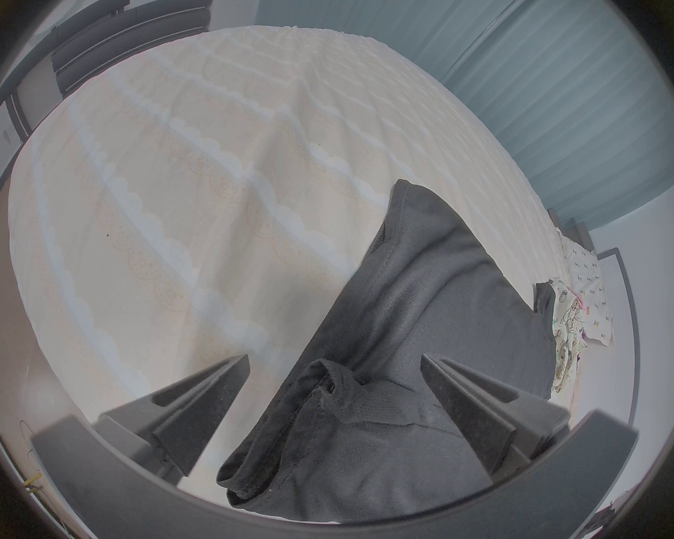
Where along the depth axis is the point at [203, 119], counting from the camera? Approx. 0.126 m
Where along the depth axis is the point at [251, 148], counting from the camera? Approx. 0.135 m
Where along the depth axis is the point at [267, 353], counting from the camera? Approx. 0.105 m
Where along the depth axis is the point at [305, 99], counting from the camera? Approx. 0.175 m
Where along the depth axis is the point at [202, 232], counting from the camera? Approx. 0.106 m
Where along the depth axis is the point at [479, 258], counting from the camera? Approx. 0.200 m
